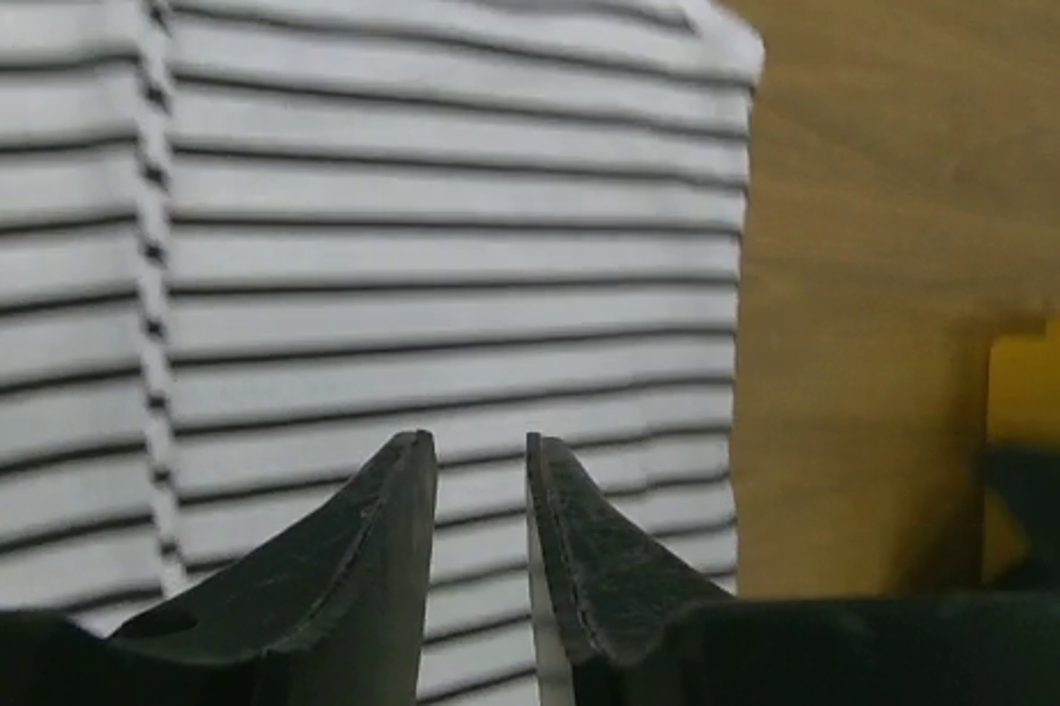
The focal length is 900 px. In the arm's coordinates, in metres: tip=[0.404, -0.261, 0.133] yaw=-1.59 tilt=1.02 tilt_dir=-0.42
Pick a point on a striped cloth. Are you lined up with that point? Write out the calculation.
Striped cloth: at (332, 146)
Where the gripper would land if lowered straight down: (266, 421)
Error right in the image ~ 0.018 m
Error up in the image ~ 0.077 m
Image right, in the arm's axes = (cos(yaw), sin(yaw)) = (cos(-1.59), sin(-1.59)) = (-0.019, -1.000)
Image up, in the arm's axes = (-sin(yaw), cos(yaw)) = (1.000, -0.019)
Move = error right * image right + error up * image up = 0.018 * (-0.019, -1.000) + 0.077 * (1.000, -0.019) = (0.077, -0.019) m
Goal = tip + move = (0.404, -0.261) + (0.077, -0.019) = (0.481, -0.280) m
Distance to move = sqrt(0.077**2 + (-0.019)**2) = 0.079 m
Lined up (within 0.02 m)? 0.079 >= 0.02, so no
